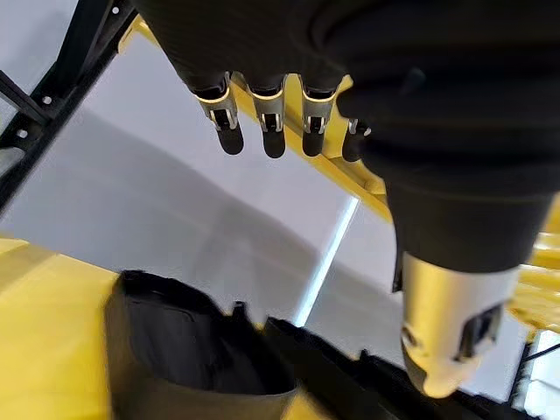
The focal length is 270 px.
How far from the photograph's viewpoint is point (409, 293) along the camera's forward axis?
0.077 meters

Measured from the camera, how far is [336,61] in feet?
0.220

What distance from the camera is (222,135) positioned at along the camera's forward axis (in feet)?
0.564

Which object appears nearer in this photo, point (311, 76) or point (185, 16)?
point (185, 16)

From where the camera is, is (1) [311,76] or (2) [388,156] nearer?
(2) [388,156]

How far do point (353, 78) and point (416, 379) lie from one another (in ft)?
0.275

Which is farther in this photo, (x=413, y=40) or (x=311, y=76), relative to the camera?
(x=311, y=76)

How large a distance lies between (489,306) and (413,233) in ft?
0.082

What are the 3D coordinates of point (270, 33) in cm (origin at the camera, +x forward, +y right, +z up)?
(7.3, -0.4, 5.1)

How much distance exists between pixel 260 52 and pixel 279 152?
0.436 ft

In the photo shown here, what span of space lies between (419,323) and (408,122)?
5.2 cm

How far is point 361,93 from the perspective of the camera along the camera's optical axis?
0.216 feet

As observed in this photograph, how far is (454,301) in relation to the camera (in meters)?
0.068

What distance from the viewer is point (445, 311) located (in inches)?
2.73

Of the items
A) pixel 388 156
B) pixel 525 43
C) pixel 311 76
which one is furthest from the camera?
pixel 311 76

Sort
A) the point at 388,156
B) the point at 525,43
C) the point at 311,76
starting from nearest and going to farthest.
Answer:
1. the point at 525,43
2. the point at 388,156
3. the point at 311,76

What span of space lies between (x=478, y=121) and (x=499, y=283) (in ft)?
0.123

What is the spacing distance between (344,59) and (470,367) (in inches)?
3.35

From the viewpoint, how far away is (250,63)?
85 mm

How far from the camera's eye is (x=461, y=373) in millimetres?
74

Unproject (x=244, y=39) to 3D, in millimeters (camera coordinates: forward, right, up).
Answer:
(77, -11, 52)

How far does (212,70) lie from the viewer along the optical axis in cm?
9.1

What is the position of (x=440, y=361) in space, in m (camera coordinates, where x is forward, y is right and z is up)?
(0.073, 0.041, -0.036)
